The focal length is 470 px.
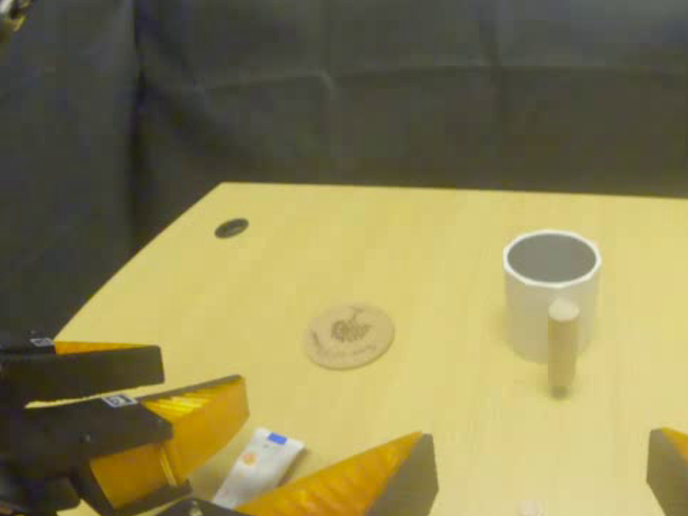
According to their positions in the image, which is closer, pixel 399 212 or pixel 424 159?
pixel 399 212

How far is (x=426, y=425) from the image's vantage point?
0.351 metres

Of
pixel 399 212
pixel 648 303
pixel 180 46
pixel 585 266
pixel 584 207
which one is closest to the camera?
pixel 585 266

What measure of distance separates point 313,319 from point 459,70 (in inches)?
19.64

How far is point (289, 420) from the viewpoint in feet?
1.270

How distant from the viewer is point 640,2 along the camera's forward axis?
457 millimetres

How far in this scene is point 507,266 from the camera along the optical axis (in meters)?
0.352

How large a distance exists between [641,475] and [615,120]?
59.0 centimetres

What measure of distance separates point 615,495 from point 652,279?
287 mm

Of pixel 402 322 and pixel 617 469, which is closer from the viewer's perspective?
pixel 617 469

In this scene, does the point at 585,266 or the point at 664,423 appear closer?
the point at 664,423

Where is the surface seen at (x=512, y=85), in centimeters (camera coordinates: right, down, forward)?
(24.9, -31.3, 64.3)

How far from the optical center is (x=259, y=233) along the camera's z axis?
0.666m

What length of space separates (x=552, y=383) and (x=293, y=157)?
743 mm

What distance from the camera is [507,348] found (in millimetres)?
397

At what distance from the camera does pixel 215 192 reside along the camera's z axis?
0.833m

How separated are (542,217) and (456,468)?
39.8 cm

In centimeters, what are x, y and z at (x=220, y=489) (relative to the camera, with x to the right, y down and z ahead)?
(-12.3, 20.1, 31.8)

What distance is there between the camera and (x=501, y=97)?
66.5 centimetres

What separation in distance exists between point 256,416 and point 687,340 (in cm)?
41.0

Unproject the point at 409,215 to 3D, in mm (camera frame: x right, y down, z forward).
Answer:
(91, -67, 633)

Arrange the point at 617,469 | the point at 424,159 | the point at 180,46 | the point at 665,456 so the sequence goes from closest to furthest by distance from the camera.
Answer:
the point at 665,456, the point at 617,469, the point at 424,159, the point at 180,46

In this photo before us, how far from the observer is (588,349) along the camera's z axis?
36.5cm
